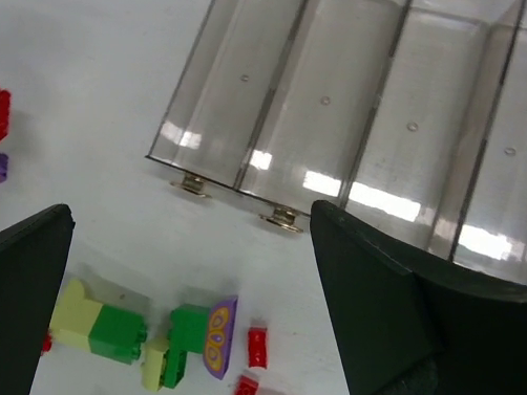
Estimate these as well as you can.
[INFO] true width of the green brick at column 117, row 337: 0.044 metres
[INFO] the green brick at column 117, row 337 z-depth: 0.346 metres
